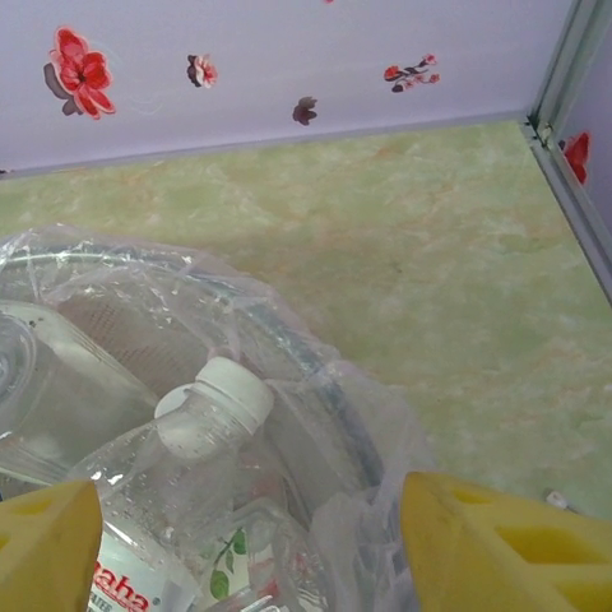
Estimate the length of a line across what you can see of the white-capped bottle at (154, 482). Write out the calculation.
Real size ≈ 5.4 cm
Edge pixels: (87, 457), (230, 511)
Apparent size = √((230 - 87)² + (511 - 457)²) = 153 px
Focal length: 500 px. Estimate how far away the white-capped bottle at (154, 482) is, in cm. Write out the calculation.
Distance = focal length · real size / apparent size = 500 · 5.4 / 153 = 17.6 cm
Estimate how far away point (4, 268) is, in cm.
20.6
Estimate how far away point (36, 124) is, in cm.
68.9
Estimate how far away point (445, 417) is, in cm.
42.3
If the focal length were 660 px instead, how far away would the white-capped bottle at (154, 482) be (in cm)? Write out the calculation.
Distance = focal length · real size / apparent size = 660 · 5.4 / 153 = 23.3 cm
